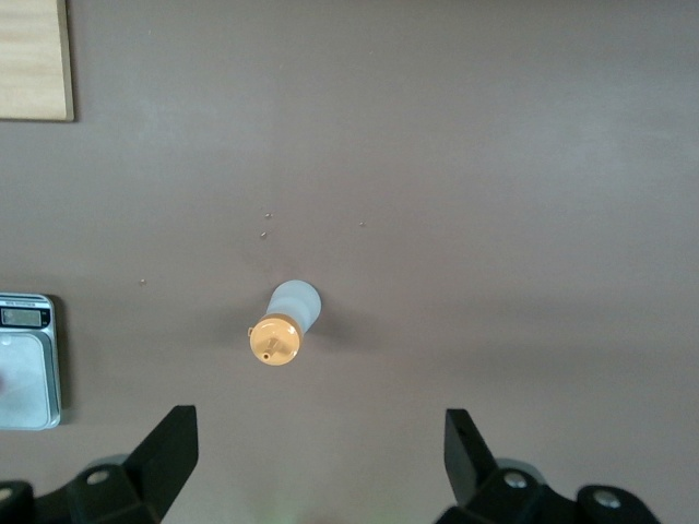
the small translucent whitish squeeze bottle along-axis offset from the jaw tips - 26.8 centimeters
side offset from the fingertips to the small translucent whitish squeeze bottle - left: 6.0 centimeters
